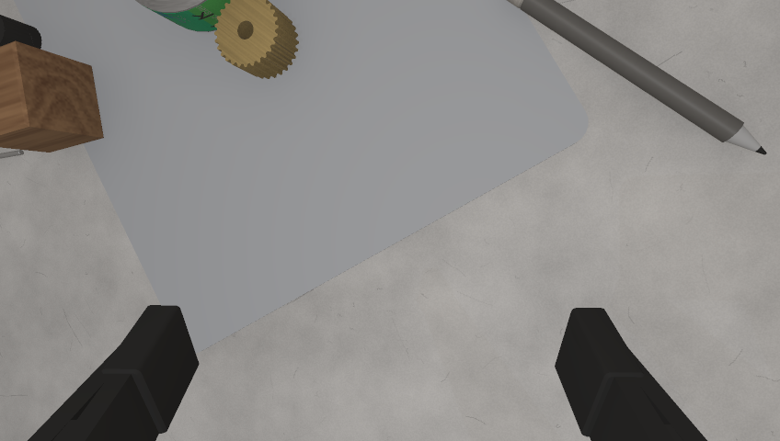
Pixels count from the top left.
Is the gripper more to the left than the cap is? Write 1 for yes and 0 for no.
0
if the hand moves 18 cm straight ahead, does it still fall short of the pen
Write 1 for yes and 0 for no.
0
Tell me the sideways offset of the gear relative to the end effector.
Left: 6.2 cm
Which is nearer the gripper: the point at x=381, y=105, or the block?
The point at x=381, y=105
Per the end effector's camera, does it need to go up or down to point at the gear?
Up
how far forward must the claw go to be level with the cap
22.9 cm
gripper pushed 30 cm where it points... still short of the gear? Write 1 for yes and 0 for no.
0
